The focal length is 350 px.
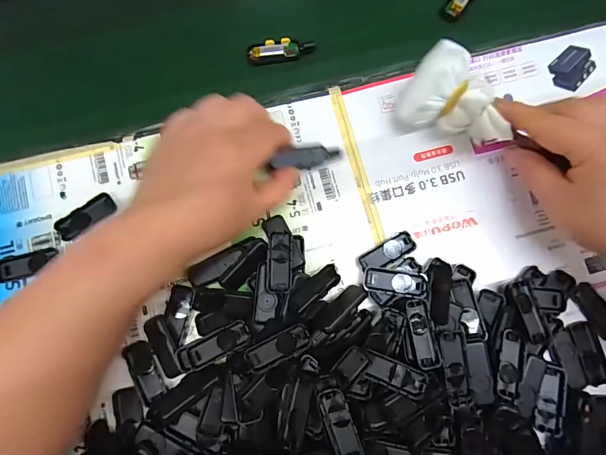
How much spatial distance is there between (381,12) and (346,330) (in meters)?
0.53

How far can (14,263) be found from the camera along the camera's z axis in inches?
10.61

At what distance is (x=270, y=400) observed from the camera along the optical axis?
0.24 m

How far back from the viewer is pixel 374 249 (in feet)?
0.91

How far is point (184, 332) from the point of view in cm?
26.4

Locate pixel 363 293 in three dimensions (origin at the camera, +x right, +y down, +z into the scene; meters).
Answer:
(0.045, 0.049, 0.260)

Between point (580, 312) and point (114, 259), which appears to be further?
point (580, 312)

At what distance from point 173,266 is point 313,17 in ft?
1.77

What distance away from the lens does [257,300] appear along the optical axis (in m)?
0.26

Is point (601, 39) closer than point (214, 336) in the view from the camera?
No

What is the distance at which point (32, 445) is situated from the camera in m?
0.19

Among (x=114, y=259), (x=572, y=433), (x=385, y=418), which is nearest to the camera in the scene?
(x=114, y=259)

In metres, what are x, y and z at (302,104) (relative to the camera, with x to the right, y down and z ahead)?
(-0.001, -0.103, 0.296)

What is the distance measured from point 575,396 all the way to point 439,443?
0.11 m

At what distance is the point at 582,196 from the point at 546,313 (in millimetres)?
90

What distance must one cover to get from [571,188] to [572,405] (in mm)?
158

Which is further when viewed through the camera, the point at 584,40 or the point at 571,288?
the point at 584,40

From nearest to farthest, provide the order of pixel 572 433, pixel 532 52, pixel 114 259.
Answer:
pixel 114 259 → pixel 572 433 → pixel 532 52

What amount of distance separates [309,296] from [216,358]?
79 mm

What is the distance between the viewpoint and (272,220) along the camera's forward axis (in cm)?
27.8

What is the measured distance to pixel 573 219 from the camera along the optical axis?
0.783 ft

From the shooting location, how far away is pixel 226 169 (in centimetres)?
21.3

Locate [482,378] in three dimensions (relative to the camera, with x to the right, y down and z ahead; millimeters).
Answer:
(125, 106, 246)
